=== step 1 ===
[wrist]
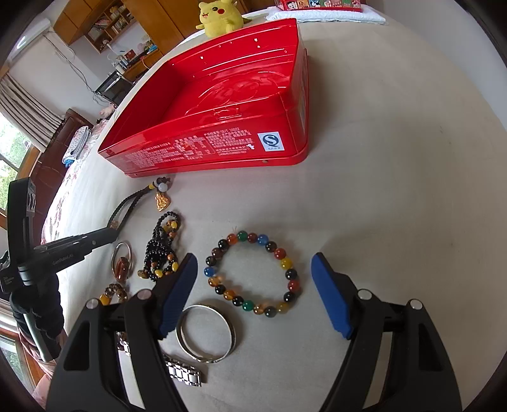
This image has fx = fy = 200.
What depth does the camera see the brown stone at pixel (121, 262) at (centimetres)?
17.0cm.
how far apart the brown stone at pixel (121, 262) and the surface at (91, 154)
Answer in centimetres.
45.7cm.
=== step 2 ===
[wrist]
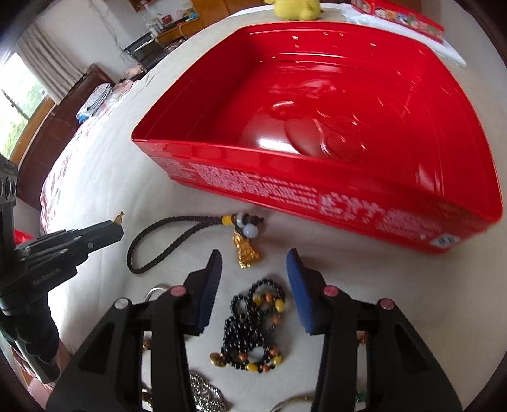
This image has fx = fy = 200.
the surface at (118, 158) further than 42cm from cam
No.
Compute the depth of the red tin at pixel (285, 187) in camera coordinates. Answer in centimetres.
9.9cm.
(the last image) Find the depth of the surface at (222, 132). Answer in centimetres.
18.5cm.
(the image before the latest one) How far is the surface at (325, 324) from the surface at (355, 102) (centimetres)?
19.9cm.
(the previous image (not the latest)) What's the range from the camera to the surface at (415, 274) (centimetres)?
9.0cm.
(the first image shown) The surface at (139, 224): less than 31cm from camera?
Yes.
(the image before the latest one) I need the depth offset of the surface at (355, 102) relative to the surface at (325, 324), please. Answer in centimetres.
5.8cm.
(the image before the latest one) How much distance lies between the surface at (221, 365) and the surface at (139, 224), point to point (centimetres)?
16.9cm.
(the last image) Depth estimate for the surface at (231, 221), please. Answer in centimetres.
13.8cm.
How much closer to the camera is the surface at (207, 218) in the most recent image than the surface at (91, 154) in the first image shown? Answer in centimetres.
25.6cm.
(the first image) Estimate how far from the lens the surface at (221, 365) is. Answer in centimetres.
10.8cm.
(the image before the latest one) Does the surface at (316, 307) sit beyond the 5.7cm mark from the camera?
Yes.
